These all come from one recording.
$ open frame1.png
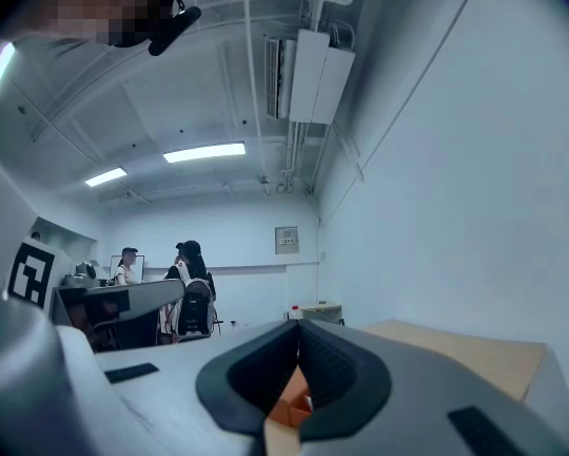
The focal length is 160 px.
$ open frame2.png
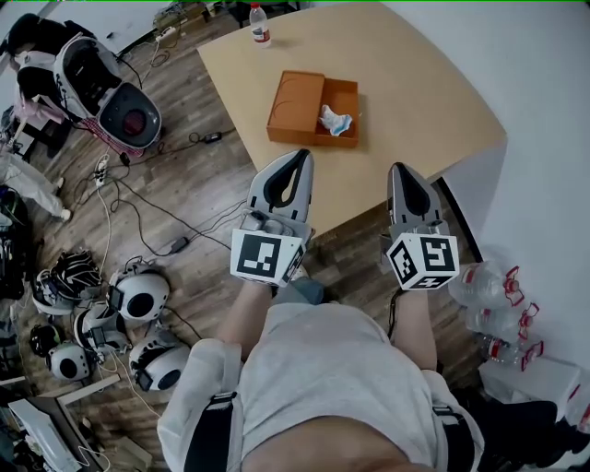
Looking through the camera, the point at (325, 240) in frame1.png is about 287cm away.
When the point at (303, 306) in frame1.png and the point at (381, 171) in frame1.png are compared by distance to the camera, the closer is the point at (381, 171) in frame1.png.
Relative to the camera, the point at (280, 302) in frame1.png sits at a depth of 293cm.
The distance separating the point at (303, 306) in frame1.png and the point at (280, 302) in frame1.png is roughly 66cm.
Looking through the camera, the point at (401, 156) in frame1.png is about 91cm away.
